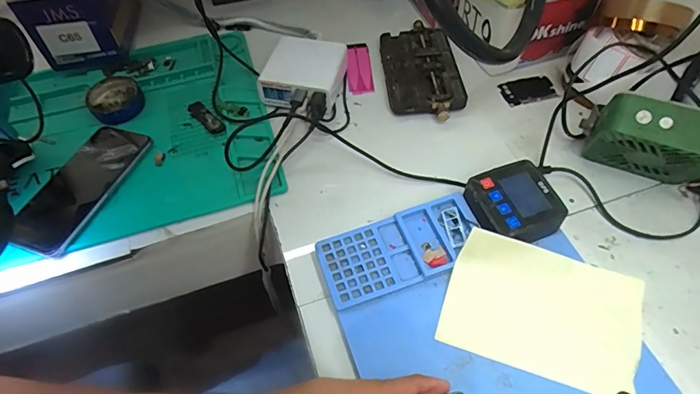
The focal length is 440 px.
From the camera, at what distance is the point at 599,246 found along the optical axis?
40.3 centimetres

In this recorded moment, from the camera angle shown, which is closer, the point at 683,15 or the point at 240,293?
the point at 683,15

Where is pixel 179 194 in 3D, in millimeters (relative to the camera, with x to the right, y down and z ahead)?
(-180, -3, 461)

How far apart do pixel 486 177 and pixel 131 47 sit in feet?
1.674

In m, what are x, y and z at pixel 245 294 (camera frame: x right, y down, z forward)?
(-0.273, 0.253, 1.136)

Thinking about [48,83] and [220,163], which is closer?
[220,163]

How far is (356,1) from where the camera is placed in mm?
654

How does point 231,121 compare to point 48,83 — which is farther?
point 48,83

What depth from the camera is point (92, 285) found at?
456mm

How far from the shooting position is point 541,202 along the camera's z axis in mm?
387

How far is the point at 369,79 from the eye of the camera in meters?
0.546

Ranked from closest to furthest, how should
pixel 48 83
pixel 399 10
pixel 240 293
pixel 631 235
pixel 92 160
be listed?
pixel 631 235 < pixel 48 83 < pixel 399 10 < pixel 92 160 < pixel 240 293

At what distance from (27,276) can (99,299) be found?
3.05 inches

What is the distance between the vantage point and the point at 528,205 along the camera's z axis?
0.386m

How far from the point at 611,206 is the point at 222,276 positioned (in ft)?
1.389

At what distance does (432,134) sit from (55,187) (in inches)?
31.58

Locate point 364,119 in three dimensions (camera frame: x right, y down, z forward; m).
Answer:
(0.017, -0.092, 0.513)

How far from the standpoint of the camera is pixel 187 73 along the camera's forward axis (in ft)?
1.871

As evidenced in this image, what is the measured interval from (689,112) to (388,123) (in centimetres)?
27.6

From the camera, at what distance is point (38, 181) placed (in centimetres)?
48.3

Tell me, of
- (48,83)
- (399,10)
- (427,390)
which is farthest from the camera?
(399,10)

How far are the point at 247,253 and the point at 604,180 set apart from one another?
1.277 feet

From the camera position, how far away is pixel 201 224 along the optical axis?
17.36 inches
